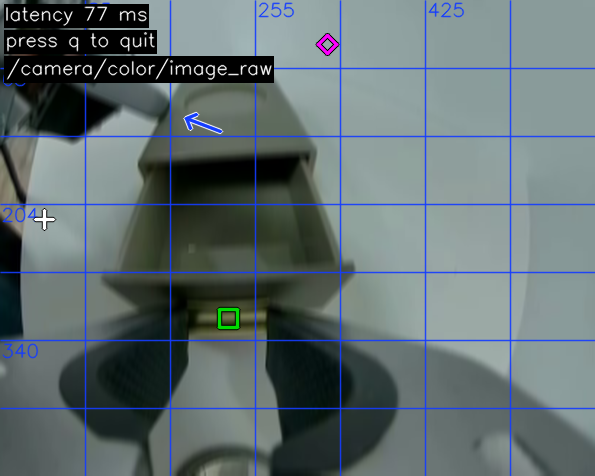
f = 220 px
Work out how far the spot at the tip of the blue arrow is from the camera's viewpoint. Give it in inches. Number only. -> 5.5
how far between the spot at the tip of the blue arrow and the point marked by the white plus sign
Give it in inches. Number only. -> 7.8
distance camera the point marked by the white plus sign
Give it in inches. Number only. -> 5.2
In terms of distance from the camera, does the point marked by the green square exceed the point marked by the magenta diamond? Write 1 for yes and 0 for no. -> 0
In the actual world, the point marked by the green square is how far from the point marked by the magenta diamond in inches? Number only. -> 21.3
